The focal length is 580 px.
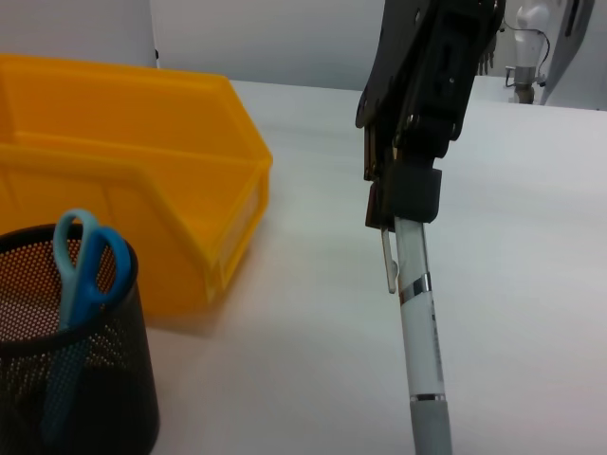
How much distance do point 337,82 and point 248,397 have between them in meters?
0.59

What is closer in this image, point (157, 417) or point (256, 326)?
point (157, 417)

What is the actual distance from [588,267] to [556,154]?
0.19 metres

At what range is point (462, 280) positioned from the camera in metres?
0.42

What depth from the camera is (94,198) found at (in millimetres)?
325

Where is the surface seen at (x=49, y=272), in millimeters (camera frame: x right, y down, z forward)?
(-124, 22, 293)

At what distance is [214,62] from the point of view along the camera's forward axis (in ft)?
2.63

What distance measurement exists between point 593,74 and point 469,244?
168.4cm

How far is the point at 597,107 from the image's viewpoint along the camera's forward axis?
1905 millimetres

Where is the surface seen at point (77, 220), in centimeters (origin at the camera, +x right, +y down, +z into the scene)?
(-11.1, -0.5, 29.3)

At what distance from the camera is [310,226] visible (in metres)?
0.47

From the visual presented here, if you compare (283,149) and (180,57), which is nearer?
(283,149)

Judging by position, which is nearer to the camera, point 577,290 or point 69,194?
point 69,194

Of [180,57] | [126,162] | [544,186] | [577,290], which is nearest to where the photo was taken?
[126,162]

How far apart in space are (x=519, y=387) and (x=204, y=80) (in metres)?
0.29

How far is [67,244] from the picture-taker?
11.11 inches

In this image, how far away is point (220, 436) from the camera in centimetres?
30.6

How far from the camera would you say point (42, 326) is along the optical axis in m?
0.31

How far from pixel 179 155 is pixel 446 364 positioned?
0.803 feet

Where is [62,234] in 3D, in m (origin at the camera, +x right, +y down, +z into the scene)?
(-0.112, 0.002, 0.277)

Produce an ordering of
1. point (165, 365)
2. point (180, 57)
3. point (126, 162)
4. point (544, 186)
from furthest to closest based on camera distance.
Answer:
point (180, 57)
point (544, 186)
point (165, 365)
point (126, 162)

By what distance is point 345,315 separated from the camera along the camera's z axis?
0.39m

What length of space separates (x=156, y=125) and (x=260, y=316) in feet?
0.55
